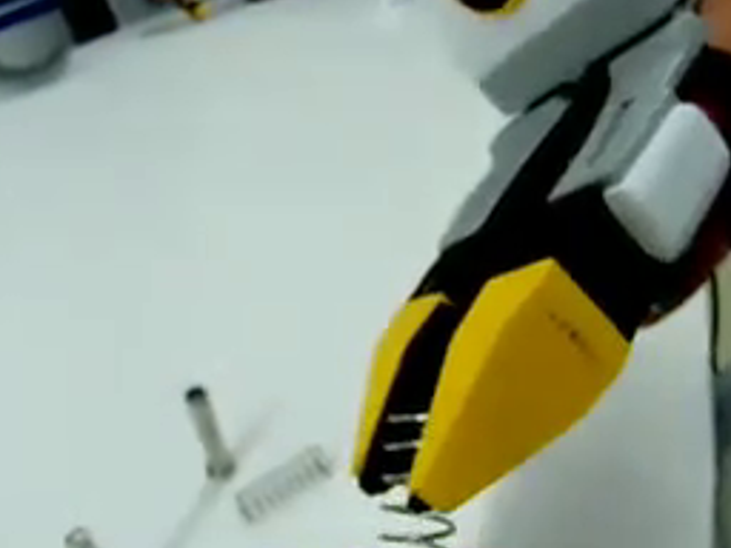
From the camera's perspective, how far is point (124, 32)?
1.241 m

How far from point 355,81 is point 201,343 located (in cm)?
53.2

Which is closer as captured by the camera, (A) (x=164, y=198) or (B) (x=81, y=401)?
(B) (x=81, y=401)

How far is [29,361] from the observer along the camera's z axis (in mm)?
363

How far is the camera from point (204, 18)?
1.251 metres

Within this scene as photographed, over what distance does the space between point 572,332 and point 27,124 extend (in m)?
0.871

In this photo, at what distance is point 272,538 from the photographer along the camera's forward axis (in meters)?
0.262

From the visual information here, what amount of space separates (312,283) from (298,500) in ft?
0.584

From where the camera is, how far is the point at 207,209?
0.517 meters

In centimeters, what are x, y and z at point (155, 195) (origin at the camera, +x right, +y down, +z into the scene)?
(-19.9, -7.4, 54.6)

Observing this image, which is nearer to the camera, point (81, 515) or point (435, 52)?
point (81, 515)

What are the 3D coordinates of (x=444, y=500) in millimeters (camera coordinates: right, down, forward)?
(14, 41, 102)

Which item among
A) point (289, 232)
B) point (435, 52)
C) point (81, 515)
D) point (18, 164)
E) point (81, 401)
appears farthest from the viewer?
point (435, 52)

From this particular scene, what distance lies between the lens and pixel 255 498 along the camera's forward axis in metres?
0.274

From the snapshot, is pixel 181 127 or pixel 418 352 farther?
pixel 181 127

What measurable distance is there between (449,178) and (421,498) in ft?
1.543

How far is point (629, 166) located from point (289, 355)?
0.281m

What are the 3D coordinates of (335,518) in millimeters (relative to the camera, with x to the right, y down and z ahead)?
(-15, 116, 271)

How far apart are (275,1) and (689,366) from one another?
1.360m

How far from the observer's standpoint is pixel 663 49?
13.0 cm

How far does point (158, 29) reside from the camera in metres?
1.212

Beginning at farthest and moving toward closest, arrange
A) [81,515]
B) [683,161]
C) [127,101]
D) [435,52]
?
[435,52] > [127,101] > [81,515] > [683,161]

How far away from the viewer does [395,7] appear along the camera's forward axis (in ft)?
4.098
